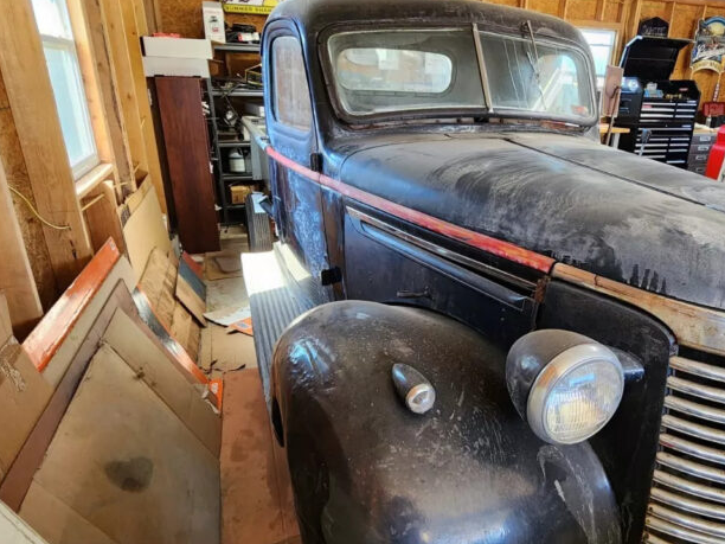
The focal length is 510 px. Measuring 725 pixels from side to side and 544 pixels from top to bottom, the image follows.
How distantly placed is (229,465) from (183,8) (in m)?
6.96

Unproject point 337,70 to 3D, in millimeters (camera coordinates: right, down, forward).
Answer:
(-96, -847, 2188)

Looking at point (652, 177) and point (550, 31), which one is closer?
point (652, 177)

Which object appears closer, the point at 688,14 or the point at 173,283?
the point at 173,283

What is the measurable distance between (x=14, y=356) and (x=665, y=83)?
400 inches

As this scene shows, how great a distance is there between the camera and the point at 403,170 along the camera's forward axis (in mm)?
1755

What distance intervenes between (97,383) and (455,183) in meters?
1.52

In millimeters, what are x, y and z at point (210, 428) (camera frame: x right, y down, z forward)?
(-668, 703, 2401)

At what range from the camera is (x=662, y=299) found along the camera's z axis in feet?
3.31

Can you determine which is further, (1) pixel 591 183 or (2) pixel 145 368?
(2) pixel 145 368

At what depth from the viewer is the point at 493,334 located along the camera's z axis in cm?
143

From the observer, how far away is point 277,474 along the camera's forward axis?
6.62 feet

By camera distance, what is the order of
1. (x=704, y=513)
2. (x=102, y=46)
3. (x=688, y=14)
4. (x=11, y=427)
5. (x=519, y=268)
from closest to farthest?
(x=704, y=513), (x=519, y=268), (x=11, y=427), (x=102, y=46), (x=688, y=14)

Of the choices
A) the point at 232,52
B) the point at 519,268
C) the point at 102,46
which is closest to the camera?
the point at 519,268

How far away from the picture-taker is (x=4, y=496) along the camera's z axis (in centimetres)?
140

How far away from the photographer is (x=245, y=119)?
238 inches

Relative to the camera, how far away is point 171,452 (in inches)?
77.9

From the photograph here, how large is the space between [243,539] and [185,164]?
4.07m

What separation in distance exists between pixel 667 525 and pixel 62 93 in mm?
3718

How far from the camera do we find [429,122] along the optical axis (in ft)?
7.03

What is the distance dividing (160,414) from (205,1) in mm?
6308

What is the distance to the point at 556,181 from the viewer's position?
1.35 metres

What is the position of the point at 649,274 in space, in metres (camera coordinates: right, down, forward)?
(0.62, 0.00, 1.03)
